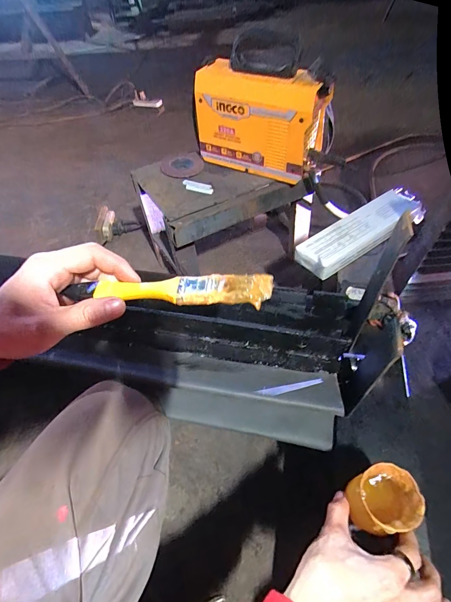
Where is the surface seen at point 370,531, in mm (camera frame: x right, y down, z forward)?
(153, 243, 335)

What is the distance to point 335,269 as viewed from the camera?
23.97 inches

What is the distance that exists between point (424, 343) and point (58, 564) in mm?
764

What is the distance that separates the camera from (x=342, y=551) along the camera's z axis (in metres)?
0.295

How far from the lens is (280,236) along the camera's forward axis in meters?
1.007

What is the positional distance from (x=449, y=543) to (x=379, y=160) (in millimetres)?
1220

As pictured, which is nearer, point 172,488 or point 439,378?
point 172,488

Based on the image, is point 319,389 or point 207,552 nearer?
point 319,389

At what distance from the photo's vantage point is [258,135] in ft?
2.080

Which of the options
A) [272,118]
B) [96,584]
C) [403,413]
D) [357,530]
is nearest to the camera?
[96,584]

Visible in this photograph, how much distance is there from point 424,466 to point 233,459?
352 millimetres

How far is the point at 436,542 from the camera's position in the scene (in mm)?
524

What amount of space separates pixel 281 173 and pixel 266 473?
60.2 cm

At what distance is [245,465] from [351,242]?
0.477m

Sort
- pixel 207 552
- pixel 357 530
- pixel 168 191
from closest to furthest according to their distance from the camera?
1. pixel 357 530
2. pixel 207 552
3. pixel 168 191

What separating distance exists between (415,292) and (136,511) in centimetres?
75.5

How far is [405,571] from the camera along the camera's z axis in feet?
0.929

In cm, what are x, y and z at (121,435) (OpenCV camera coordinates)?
(-11.7, 15.2, 35.9)

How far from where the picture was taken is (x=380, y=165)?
124.1 cm

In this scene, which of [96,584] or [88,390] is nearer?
[96,584]

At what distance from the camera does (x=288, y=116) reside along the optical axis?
0.584 m

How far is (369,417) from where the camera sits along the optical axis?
44.3cm

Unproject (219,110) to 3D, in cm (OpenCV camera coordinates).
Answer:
(-1.3, -38.8, 64.5)
